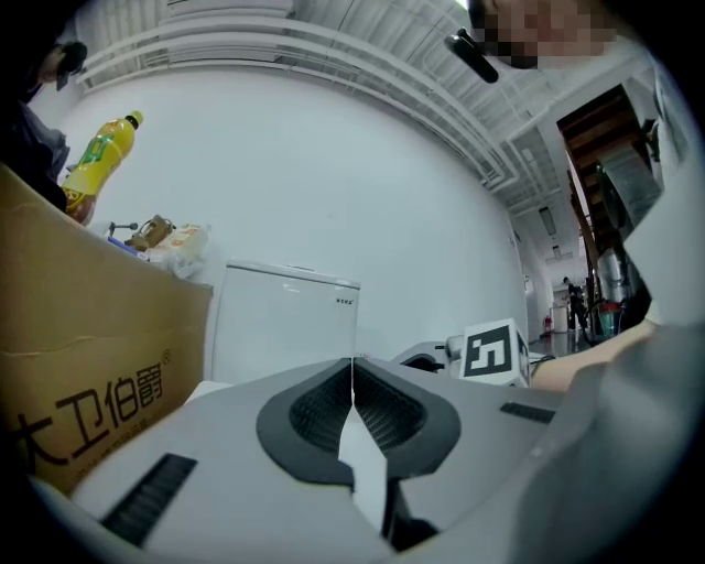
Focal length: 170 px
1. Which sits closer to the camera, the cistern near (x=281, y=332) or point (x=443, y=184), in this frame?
The cistern near (x=281, y=332).
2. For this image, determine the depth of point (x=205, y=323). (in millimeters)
About 437 mm.
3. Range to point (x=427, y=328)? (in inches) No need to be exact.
About 33 in.
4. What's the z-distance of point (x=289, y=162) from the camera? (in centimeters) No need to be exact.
About 68 cm.
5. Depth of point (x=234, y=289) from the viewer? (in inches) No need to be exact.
About 13 in.
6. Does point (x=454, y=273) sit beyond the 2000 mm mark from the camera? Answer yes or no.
No.
